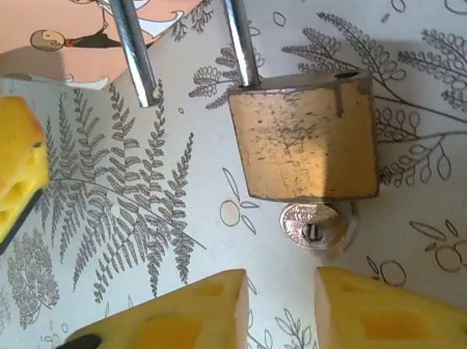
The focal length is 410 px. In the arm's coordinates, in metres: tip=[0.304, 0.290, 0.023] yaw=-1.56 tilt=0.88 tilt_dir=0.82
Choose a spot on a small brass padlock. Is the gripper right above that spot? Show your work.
Small brass padlock: at (303, 141)
Spot straight below the gripper: (310, 280)
Error right in the picture: about 0.014 m
Error up in the picture: about 0.032 m
Picture right, in the arm's axes = (cos(yaw), sin(yaw)) = (cos(-1.56), sin(-1.56)) = (0.011, -1.000)
Picture up, in the arm's axes = (-sin(yaw), cos(yaw)) = (1.000, 0.011)
Move = error right * picture right + error up * picture up = 0.014 * (0.011, -1.000) + 0.032 * (1.000, 0.011) = (0.032, -0.014) m
New position = tip + move = (0.304, 0.290) + (0.032, -0.014) = (0.336, 0.276) m
Length of the move = sqrt(0.032^2 + (-0.014)^2) = 0.035 m
Lined up (within 0.02 m)? 0.035 >= 0.02, so no
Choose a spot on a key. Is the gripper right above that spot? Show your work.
Key: at (308, 224)
Spot straight below the gripper: (310, 280)
Error right in the picture: about 0.007 m
Error up in the picture: about 0.015 m
Picture right, in the arm's axes = (cos(yaw), sin(yaw)) = (cos(-1.56), sin(-1.56)) = (0.011, -1.000)
Picture up, in the arm's axes = (-sin(yaw), cos(yaw)) = (1.000, 0.011)
Move = error right * picture right + error up * picture up = 0.007 * (0.011, -1.000) + 0.015 * (1.000, 0.011) = (0.015, -0.007) m
New position = tip + move = (0.304, 0.290) + (0.015, -0.007) = (0.319, 0.283) m
Length of the move = sqrt(0.015^2 + (-0.007)^2) = 0.017 m
Lined up (within 0.02 m)? 0.017 < 0.02, so yes
